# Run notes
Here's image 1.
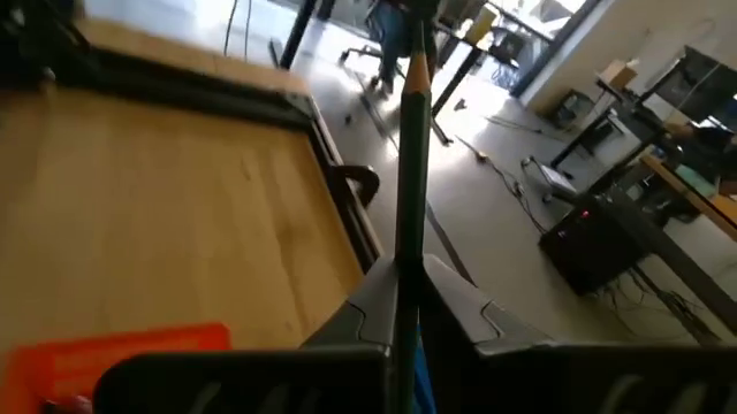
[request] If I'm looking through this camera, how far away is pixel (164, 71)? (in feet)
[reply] 1.6
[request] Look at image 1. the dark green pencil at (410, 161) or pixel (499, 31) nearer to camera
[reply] dark green pencil at (410, 161)
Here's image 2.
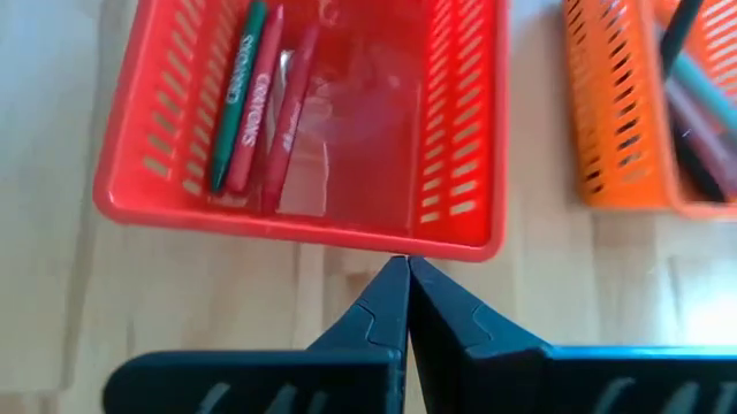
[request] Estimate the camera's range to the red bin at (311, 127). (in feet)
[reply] 0.5
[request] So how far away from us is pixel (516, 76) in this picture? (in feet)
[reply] 0.6
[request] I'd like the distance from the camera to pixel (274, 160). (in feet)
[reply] 0.5
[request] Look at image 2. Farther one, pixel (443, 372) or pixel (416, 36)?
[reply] pixel (416, 36)
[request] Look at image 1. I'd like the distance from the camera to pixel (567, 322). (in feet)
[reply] 7.0
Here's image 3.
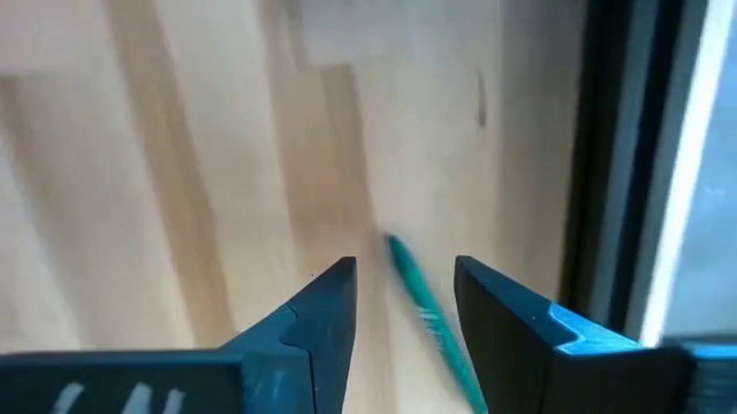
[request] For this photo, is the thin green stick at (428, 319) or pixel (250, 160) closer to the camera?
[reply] pixel (250, 160)
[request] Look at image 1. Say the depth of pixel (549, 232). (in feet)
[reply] 8.8
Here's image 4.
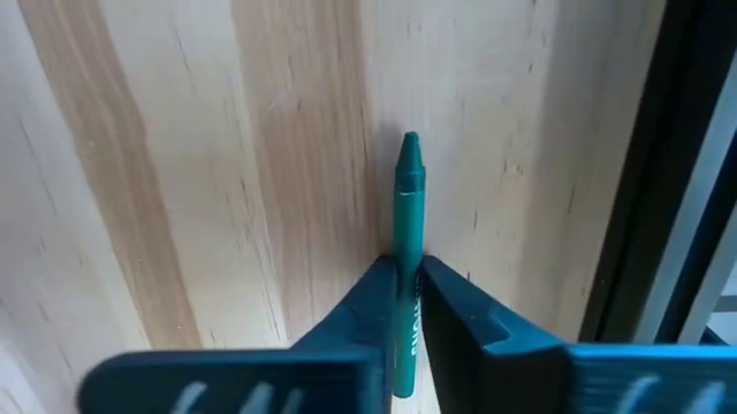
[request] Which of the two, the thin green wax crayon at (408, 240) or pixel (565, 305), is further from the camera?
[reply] pixel (565, 305)
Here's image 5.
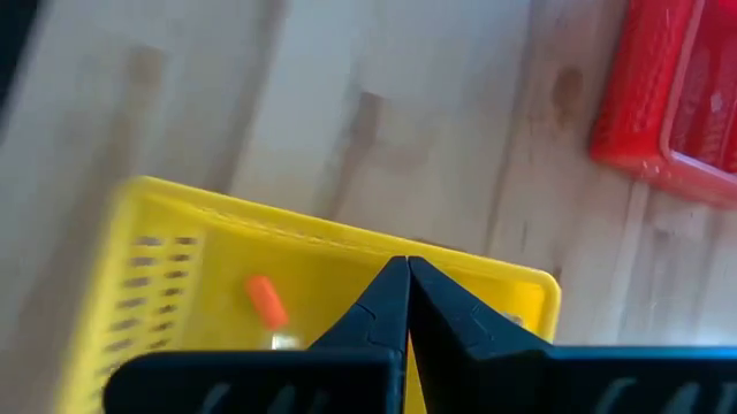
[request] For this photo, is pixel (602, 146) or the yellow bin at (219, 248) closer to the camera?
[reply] yellow bin at (219, 248)
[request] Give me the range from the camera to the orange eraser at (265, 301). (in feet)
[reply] 0.5
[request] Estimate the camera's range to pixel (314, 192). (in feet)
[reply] 0.6
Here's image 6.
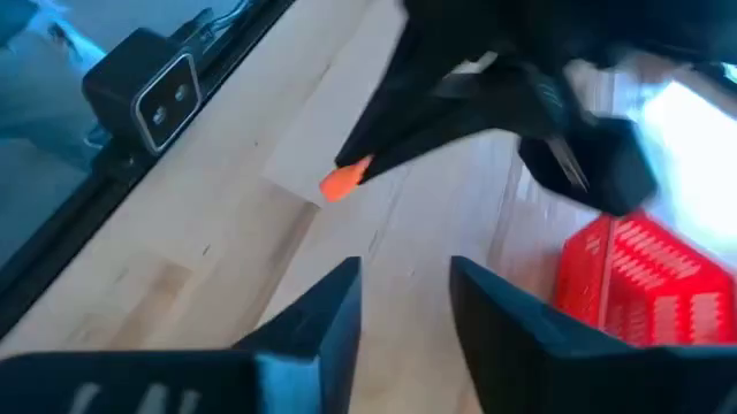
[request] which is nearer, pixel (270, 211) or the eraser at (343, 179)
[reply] eraser at (343, 179)
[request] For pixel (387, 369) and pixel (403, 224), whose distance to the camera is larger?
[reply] pixel (403, 224)
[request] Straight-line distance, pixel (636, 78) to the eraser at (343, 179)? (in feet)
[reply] 1.4
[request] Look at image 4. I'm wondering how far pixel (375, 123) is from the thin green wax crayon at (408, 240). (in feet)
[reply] 0.1
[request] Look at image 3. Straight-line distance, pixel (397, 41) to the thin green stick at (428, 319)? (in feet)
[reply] 0.3
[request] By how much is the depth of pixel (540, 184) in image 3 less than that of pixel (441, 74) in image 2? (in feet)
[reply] 0.1
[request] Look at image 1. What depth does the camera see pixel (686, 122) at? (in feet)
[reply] 8.7
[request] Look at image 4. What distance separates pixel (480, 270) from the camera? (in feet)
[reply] 0.4
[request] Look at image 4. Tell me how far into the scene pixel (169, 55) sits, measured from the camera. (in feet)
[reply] 0.3
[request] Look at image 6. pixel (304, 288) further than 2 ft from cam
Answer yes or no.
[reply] no
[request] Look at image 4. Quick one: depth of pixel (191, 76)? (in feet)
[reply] 0.3
